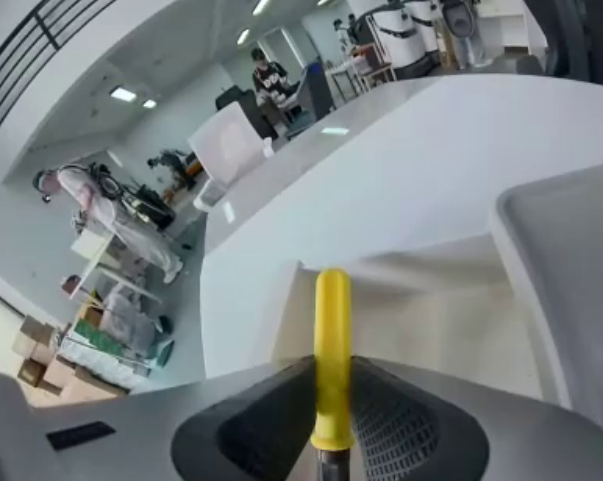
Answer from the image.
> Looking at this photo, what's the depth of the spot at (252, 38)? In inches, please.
Around 227 in
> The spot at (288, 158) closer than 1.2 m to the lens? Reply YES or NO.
YES
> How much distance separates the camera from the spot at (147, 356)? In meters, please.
Around 1.69 m
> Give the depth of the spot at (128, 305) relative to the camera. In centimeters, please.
Around 184 cm
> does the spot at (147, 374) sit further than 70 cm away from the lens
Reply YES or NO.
YES
